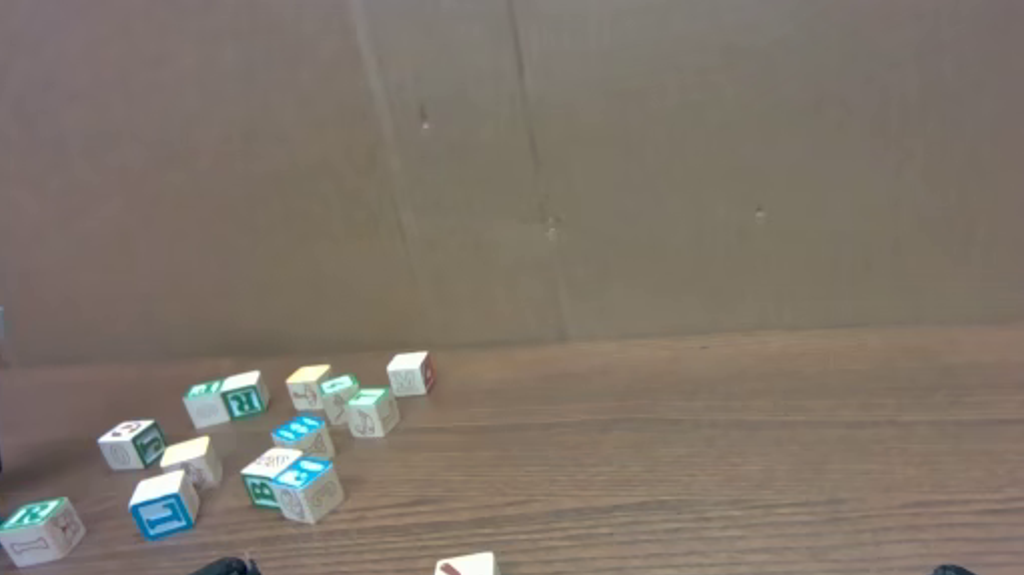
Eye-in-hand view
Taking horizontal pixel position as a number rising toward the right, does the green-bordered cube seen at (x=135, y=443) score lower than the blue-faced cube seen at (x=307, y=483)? yes
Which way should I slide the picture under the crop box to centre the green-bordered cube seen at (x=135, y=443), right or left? right
